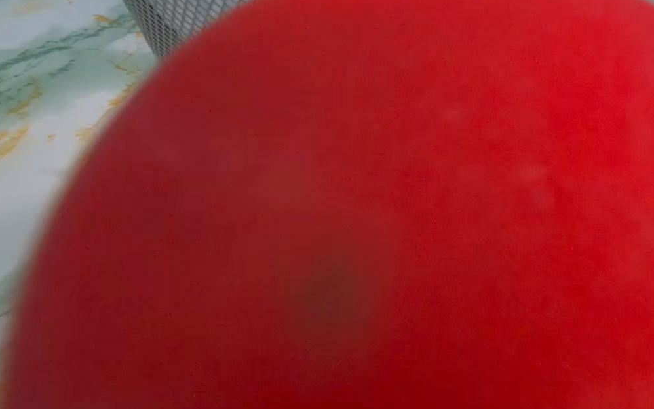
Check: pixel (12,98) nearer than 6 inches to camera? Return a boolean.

False

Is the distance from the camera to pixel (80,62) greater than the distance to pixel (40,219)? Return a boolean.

True

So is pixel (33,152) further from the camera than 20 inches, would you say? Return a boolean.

False

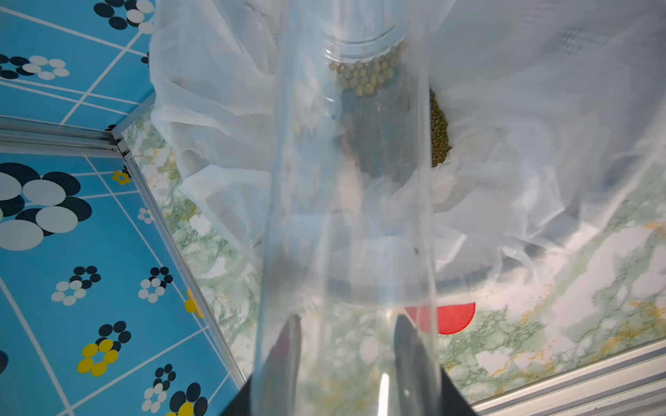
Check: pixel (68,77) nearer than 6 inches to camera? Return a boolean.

False

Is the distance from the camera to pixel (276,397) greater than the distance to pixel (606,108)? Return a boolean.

False

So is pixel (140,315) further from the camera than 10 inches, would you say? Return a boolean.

True

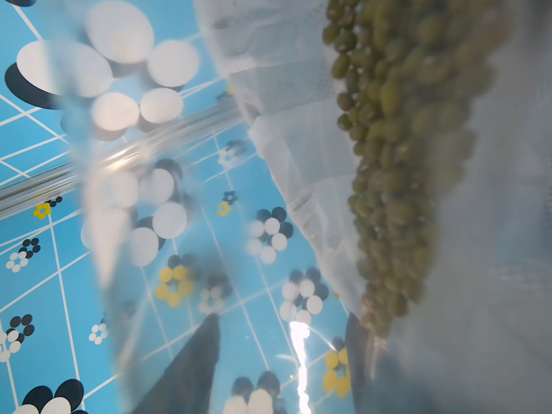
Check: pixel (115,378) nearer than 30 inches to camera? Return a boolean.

True

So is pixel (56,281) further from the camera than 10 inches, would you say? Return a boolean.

True

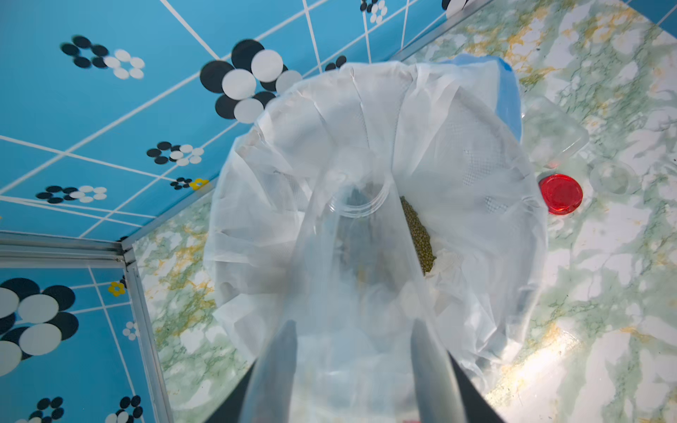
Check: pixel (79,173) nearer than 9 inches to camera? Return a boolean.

False

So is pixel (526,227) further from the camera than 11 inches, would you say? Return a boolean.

False

